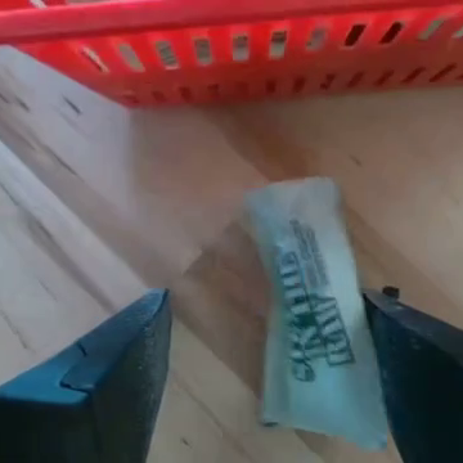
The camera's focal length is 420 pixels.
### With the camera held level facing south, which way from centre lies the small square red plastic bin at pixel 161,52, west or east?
East

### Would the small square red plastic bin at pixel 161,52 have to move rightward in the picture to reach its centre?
Yes

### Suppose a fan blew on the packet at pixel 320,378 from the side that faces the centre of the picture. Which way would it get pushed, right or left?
Right

